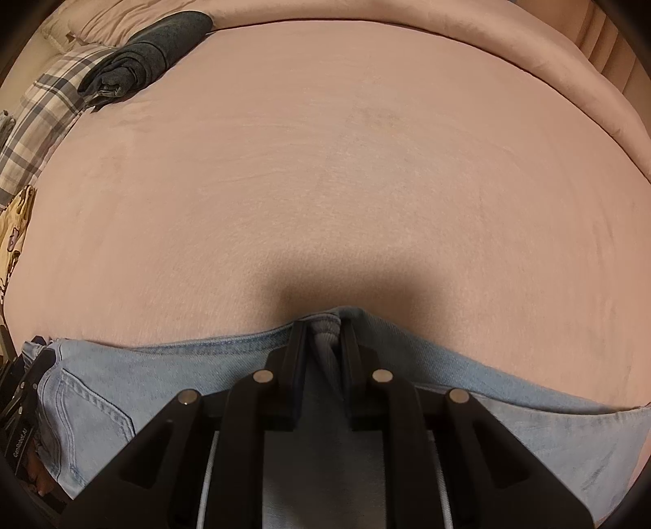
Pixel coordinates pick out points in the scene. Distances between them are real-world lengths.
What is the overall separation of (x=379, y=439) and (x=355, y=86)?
24.8 cm

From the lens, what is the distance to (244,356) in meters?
0.111

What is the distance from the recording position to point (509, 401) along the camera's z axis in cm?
8.7

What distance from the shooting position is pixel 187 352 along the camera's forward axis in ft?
0.372

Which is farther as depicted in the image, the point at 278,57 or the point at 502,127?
the point at 278,57

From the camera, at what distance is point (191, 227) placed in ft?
0.452

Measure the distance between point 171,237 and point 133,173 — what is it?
0.337 ft

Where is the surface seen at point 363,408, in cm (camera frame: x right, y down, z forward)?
(1.2, 4.4, 6.8)

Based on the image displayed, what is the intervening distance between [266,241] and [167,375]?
95 millimetres

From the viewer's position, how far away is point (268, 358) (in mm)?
91

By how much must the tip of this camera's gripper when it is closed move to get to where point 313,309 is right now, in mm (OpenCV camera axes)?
(-7, -16, -11)

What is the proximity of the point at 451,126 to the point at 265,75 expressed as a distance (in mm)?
181

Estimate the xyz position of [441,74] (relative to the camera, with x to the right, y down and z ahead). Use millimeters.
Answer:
(119, -198, 180)

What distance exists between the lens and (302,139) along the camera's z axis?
0.153m

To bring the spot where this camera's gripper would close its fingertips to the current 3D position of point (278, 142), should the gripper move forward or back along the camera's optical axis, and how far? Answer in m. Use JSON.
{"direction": "forward", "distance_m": 0.025}

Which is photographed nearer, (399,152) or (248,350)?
(248,350)

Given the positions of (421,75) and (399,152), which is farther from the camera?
(421,75)

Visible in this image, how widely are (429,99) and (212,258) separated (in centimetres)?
20.7

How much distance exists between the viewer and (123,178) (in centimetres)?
16.3

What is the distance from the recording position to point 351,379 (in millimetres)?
76

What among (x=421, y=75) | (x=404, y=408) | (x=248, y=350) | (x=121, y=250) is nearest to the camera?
(x=404, y=408)

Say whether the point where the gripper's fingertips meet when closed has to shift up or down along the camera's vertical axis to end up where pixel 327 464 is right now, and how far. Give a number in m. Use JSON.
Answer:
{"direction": "down", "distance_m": 0.057}

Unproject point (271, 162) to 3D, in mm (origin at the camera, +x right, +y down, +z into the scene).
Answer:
(-35, -67, 148)

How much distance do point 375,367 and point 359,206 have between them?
86mm

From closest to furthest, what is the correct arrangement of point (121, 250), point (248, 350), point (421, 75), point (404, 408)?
point (404, 408)
point (248, 350)
point (121, 250)
point (421, 75)

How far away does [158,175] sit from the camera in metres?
0.156

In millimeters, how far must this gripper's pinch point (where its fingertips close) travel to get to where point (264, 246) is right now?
58
